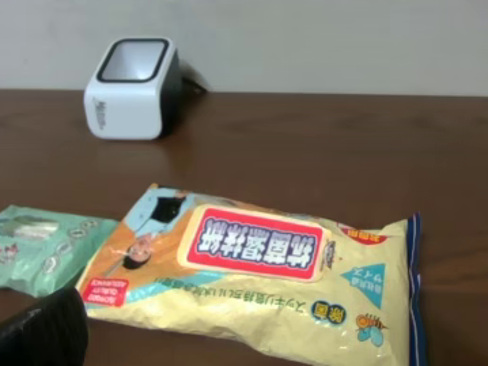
Do you know how far the fingertips are from the mint-green packet located at (26,251)?
28.4 cm.
How far are the tips of the gripper jaws from the yellow pack located at (223,268)?
18.3 cm.
